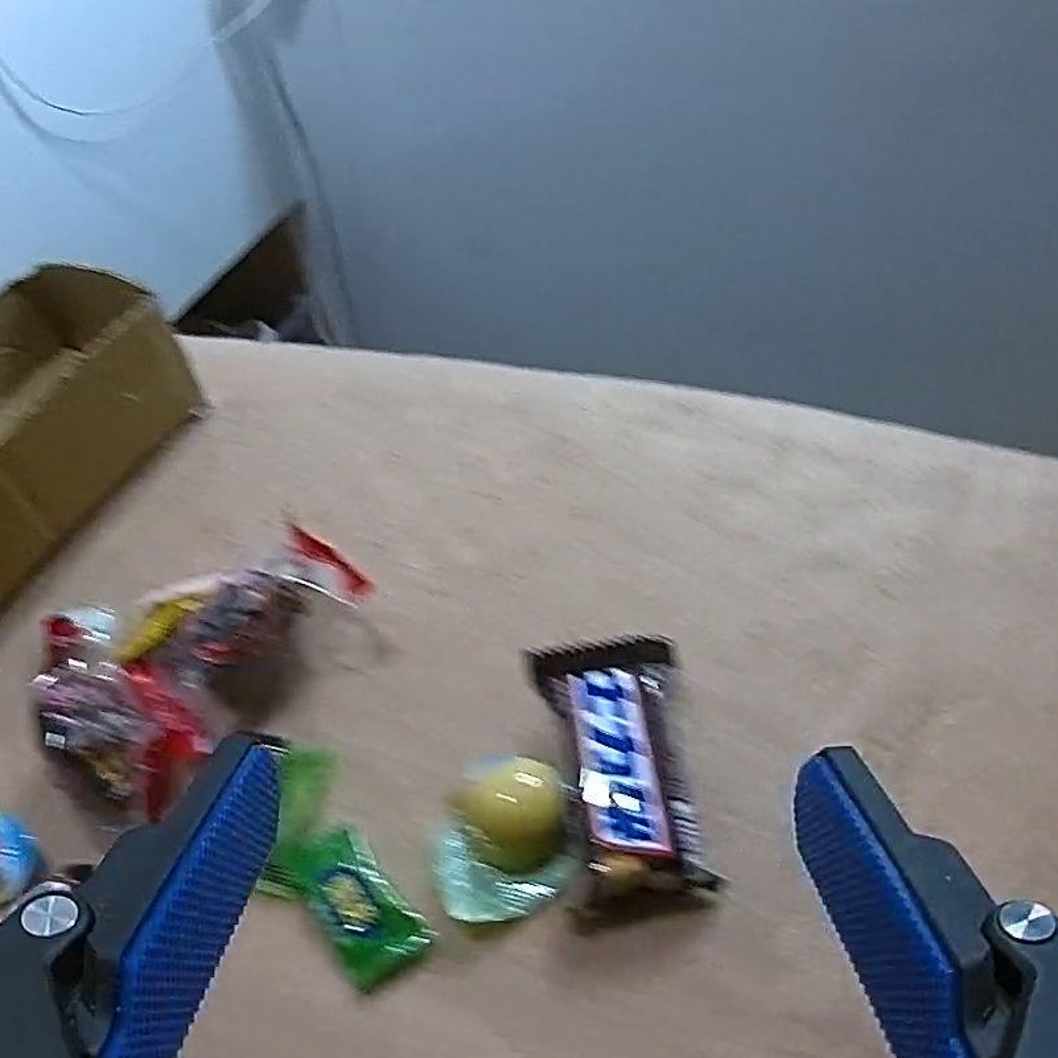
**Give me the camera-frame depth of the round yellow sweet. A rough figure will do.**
204 millimeters

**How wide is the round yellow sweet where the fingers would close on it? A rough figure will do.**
26 millimeters

